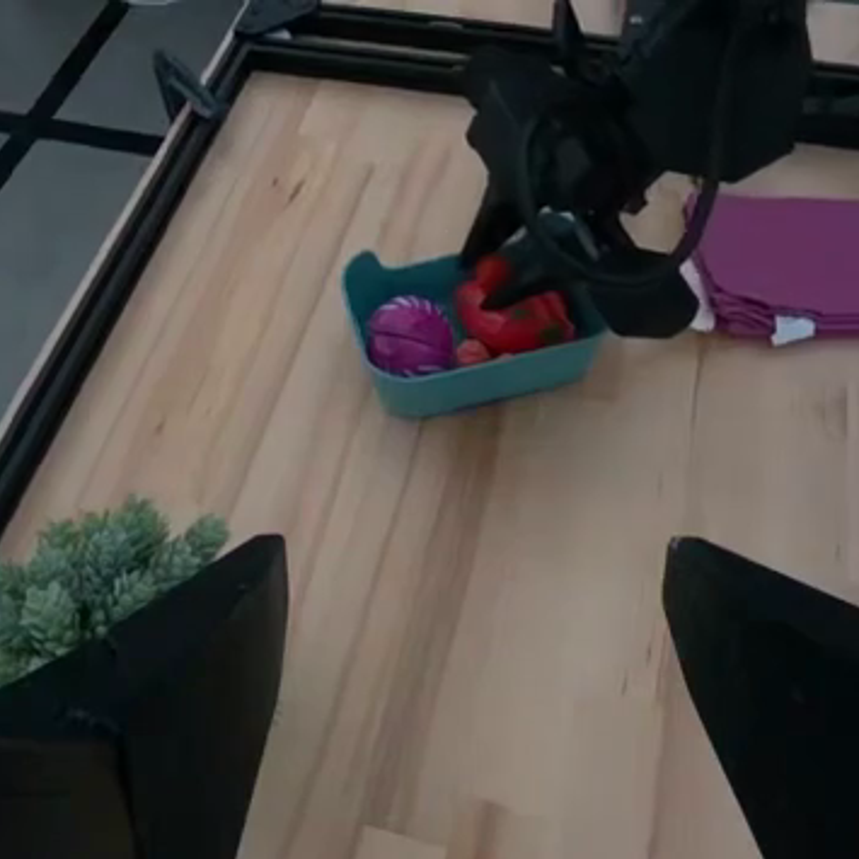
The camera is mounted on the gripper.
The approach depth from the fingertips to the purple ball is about 362 millimetres.
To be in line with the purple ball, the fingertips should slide 8 millimetres left.
